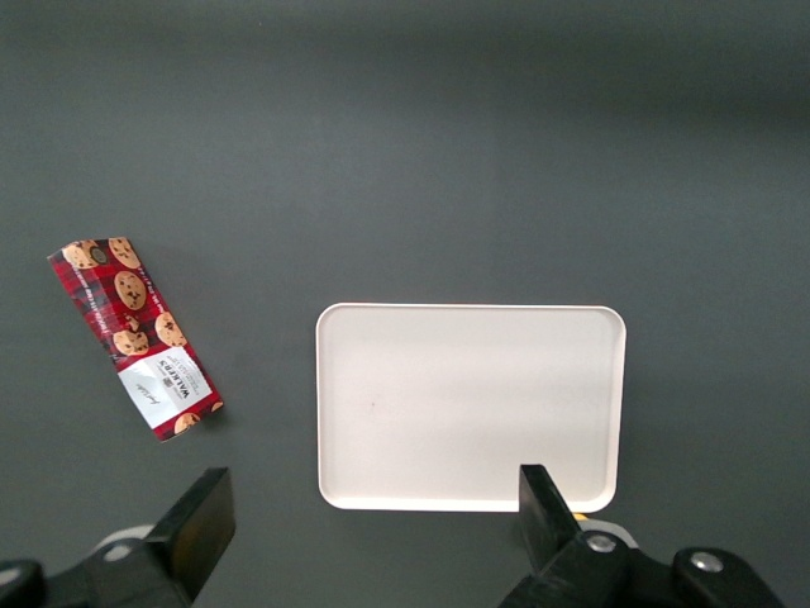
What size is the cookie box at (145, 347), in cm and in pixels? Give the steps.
True size ≈ 23.2 cm
Edges: (82, 241), (192, 424)
Apparent size = √((192 − 82)² + (424 − 241)²) = 214 px
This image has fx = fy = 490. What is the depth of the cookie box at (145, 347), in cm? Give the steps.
Depth = focal length × true size / apparent size = 490 × 23.2 / 214 = 53.1 cm
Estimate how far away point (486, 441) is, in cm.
62.2
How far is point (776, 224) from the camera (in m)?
0.585
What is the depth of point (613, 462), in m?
0.617
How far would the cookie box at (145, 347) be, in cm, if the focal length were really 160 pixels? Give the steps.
Depth = focal length × true size / apparent size = 160 × 23.2 / 214 = 17.3 cm
